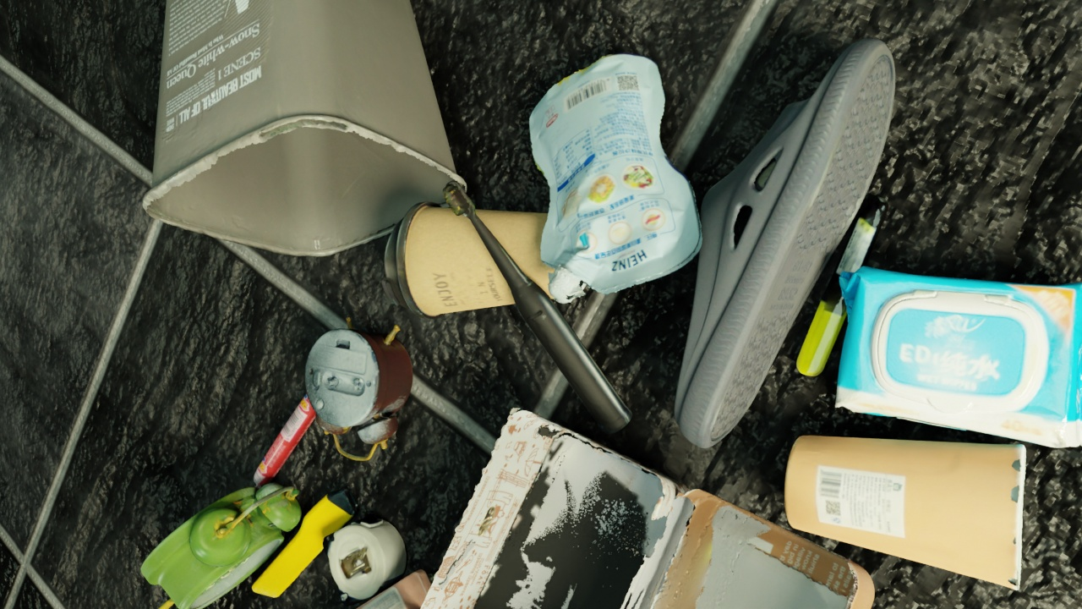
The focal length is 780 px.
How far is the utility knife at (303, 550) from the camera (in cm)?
71.3
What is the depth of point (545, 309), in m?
0.531
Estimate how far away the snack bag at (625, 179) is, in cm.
53.1
